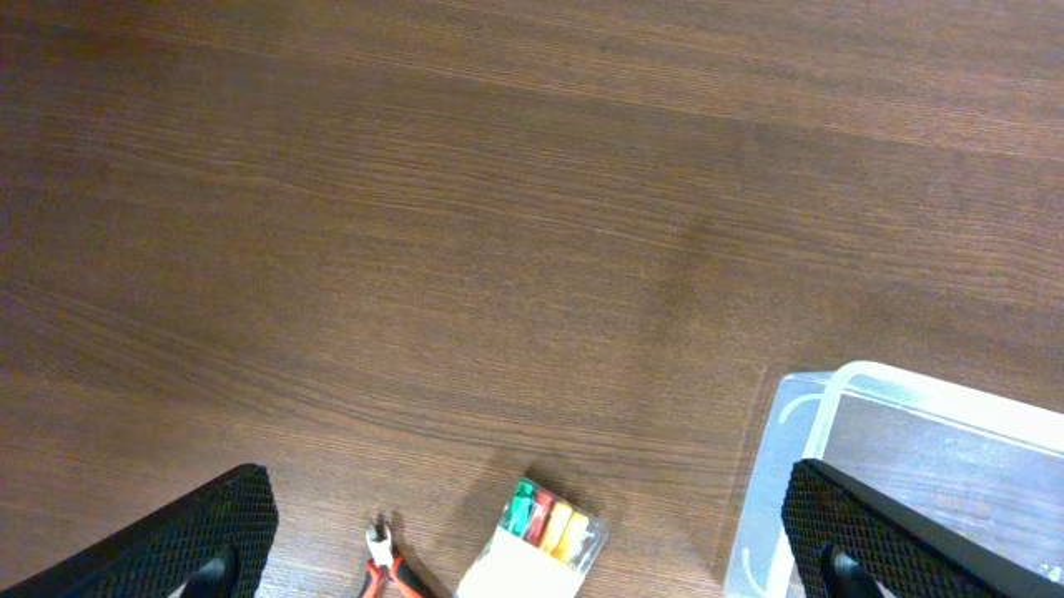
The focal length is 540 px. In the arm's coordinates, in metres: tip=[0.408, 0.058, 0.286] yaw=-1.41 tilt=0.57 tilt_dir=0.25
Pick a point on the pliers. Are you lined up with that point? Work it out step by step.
Pliers: at (386, 565)
Going straight down, the gripper lands at: (553, 394)
Gap right in the image ≈ -0.115 m
Gap up in the image ≈ -0.119 m
Image right, in the arm's axes = (cos(yaw), sin(yaw)) = (cos(-1.41), sin(-1.41)) = (0.160, -0.987)
Image up, in the arm's axes = (-sin(yaw), cos(yaw)) = (0.987, 0.160)
Move = gap right * image right + gap up * image up = -0.115 * (0.160, -0.987) + (-0.119) * (0.987, 0.160) = (-0.136, 0.094) m
Target = tip + move = (0.408, 0.058) + (-0.136, 0.094) = (0.272, 0.152) m
Length of the move = sqrt((-0.136)^2 + 0.094^2) = 0.165 m
Lined up (within 0.02 m)? 0.165 >= 0.02, so no
